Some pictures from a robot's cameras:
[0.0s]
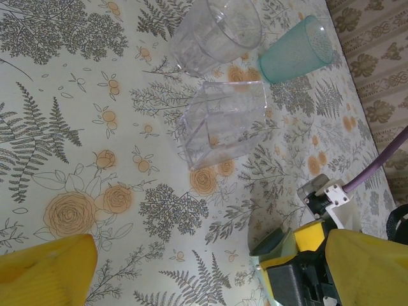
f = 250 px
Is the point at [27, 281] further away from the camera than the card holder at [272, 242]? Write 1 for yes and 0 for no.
0
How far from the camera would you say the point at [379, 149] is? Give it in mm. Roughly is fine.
723 millimetres
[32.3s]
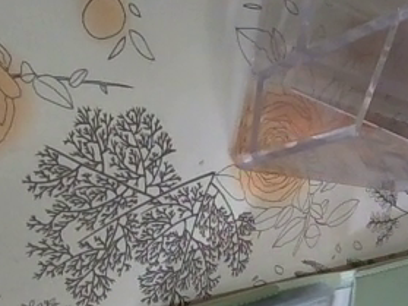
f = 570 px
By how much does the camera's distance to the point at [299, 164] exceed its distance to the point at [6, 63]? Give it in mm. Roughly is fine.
54 millimetres
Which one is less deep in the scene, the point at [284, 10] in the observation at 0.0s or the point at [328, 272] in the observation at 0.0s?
The point at [328, 272] in the observation at 0.0s
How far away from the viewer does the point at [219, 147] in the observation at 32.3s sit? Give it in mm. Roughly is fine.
186 millimetres
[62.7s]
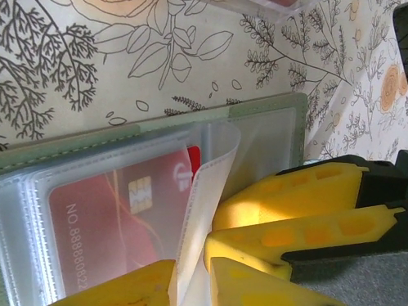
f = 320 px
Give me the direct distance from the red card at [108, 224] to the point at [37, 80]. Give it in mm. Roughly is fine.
44 millimetres
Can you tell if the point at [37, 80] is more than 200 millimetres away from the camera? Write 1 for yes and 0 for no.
0
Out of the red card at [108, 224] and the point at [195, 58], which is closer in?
The red card at [108, 224]
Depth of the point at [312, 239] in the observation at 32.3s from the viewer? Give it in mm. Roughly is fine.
222 millimetres
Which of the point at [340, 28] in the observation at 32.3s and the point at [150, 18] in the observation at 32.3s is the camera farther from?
The point at [340, 28] in the observation at 32.3s
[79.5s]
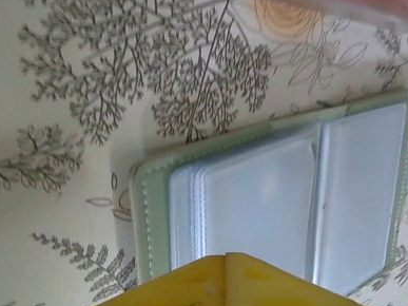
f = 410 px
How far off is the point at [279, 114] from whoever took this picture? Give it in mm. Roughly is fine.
154 millimetres
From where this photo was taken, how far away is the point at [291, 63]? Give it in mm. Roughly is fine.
149 millimetres
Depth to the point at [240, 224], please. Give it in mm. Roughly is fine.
140 millimetres
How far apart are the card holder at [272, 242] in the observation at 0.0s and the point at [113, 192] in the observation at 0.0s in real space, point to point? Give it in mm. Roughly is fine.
214 millimetres
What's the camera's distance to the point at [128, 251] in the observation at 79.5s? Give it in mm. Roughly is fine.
129 millimetres
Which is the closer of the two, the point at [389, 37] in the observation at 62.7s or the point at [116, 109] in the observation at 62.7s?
The point at [116, 109] in the observation at 62.7s
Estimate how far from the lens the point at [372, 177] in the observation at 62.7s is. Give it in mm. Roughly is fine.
125 millimetres
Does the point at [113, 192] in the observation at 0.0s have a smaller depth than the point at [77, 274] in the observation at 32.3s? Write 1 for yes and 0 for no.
0
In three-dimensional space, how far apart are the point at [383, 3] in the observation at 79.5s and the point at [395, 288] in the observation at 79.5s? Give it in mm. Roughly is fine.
193 millimetres
